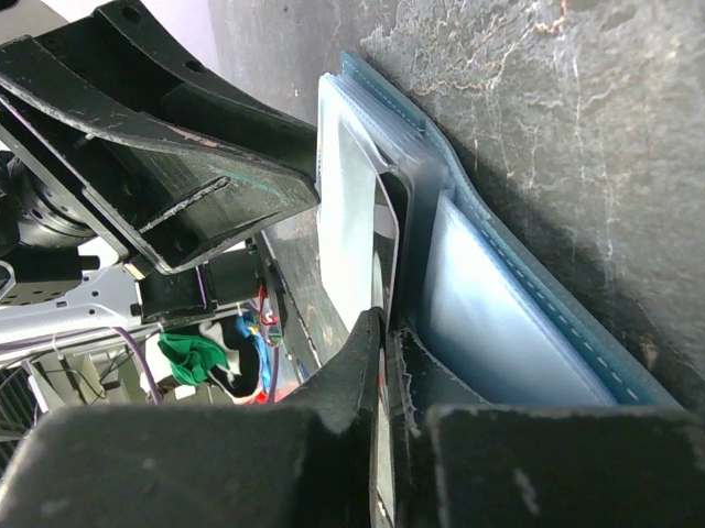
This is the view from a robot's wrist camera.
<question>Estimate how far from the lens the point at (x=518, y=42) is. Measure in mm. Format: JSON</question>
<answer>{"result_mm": 86}</answer>
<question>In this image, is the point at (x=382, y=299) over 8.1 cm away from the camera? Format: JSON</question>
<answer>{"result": true}</answer>
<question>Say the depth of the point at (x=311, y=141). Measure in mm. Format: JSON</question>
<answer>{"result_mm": 192}</answer>
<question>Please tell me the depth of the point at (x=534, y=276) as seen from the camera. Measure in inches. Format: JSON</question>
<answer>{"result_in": 3.5}</answer>
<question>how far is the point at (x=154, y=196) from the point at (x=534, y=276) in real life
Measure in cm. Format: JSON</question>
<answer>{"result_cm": 16.7}</answer>
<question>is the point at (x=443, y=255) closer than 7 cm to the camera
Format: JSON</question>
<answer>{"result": false}</answer>
